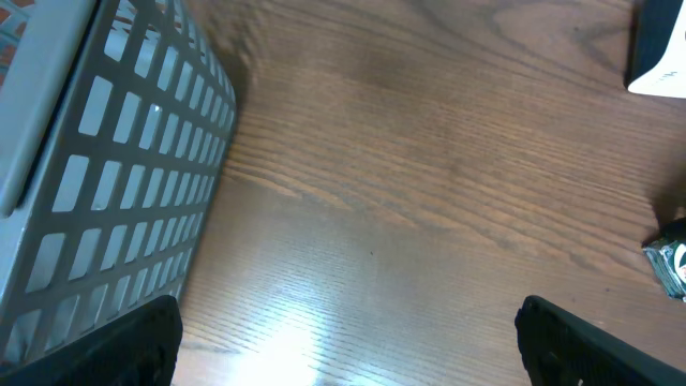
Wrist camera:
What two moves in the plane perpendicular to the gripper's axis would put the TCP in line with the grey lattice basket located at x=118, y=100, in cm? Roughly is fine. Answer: left 11 centimetres, up 4 centimetres
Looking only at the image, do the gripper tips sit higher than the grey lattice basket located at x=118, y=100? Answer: no
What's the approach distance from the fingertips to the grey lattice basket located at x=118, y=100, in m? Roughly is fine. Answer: about 0.10 metres
